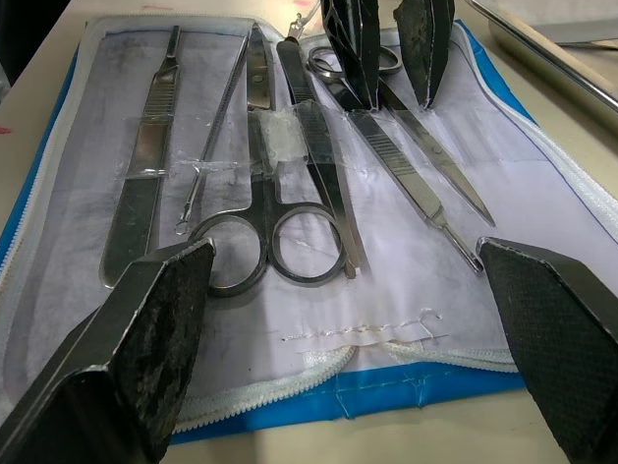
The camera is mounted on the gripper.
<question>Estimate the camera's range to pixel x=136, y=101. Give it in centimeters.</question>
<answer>Estimated at 13.3 centimeters.</answer>
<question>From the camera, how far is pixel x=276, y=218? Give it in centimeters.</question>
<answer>Approximately 10.6 centimeters.</answer>
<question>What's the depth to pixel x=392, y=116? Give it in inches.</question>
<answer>It's about 5.6 inches away.</answer>
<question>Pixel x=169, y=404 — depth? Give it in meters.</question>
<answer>Its depth is about 0.067 meters.</answer>
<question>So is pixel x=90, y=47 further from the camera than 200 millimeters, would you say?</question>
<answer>No</answer>
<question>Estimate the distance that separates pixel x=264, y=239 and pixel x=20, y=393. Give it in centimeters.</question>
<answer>~6.0 centimeters</answer>
